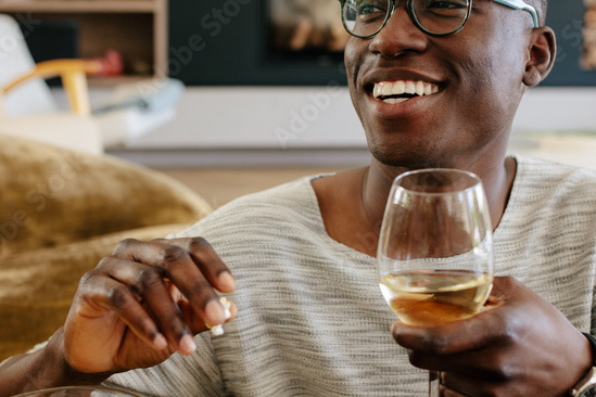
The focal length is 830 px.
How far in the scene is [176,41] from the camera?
17.0 ft

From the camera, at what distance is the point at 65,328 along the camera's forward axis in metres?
0.81

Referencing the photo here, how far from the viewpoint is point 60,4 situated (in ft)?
16.4

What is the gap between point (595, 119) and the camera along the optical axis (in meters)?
5.49

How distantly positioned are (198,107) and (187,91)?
4.7 inches

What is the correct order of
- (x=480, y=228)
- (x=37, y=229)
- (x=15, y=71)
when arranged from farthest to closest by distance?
(x=15, y=71)
(x=37, y=229)
(x=480, y=228)

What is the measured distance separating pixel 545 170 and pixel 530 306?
0.39 m

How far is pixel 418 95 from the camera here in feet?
3.04

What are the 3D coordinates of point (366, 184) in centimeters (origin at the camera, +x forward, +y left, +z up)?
(102, -8, 2)

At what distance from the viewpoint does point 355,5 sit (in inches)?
39.6

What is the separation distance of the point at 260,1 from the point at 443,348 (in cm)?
480

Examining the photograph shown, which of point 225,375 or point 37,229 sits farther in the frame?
point 37,229

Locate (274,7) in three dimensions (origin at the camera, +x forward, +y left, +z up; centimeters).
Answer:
(535, 15, 121)

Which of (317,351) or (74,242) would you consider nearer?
(317,351)

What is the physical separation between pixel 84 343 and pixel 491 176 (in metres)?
0.51

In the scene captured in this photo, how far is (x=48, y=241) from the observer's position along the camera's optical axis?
1803 mm

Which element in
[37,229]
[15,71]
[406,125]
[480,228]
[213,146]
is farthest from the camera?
[213,146]

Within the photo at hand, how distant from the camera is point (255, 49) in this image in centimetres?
525

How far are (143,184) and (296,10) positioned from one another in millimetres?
3690

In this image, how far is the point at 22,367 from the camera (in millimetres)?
877

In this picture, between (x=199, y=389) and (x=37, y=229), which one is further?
(x=37, y=229)

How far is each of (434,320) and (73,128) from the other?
281cm

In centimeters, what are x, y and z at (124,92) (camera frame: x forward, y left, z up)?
(424, 89, 54)
